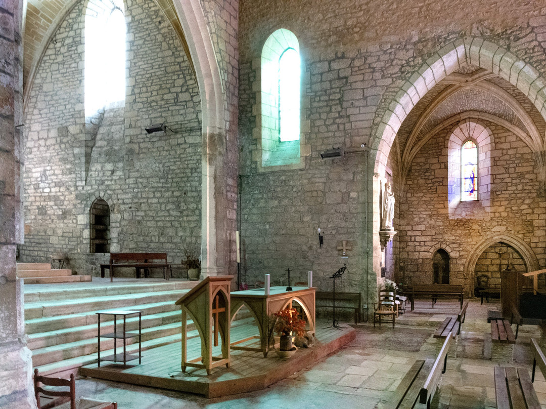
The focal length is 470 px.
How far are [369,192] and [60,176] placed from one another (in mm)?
7879

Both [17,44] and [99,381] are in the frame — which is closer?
[17,44]

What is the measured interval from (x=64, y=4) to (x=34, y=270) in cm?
732

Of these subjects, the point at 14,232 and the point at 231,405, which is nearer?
the point at 14,232

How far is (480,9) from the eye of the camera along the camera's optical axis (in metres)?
8.20

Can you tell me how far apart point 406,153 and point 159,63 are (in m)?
8.04

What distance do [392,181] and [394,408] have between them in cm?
1112

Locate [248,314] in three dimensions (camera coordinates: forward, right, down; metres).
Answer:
(8.62, -0.45, 2.02)

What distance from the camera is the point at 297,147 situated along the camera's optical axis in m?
10.1

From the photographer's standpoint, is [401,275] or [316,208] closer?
[316,208]

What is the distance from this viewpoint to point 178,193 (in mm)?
10461

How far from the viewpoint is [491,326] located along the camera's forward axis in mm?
7617

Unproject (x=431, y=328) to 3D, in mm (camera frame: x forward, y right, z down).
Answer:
(8250, 2790, 2178)

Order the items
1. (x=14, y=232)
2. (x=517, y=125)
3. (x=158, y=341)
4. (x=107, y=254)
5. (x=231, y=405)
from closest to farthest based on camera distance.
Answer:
(x=14, y=232), (x=231, y=405), (x=158, y=341), (x=107, y=254), (x=517, y=125)

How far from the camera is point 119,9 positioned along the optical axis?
1200 centimetres

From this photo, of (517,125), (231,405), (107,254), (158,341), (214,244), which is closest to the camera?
(231,405)

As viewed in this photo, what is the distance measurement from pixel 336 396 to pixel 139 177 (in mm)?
7919

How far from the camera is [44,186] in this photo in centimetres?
1221

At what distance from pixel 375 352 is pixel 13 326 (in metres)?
4.67

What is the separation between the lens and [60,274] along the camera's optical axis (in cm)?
862

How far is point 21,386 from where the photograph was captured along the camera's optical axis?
2.74 metres

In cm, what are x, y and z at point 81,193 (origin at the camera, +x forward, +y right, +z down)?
(1162, -473, -27)

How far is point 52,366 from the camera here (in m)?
4.66
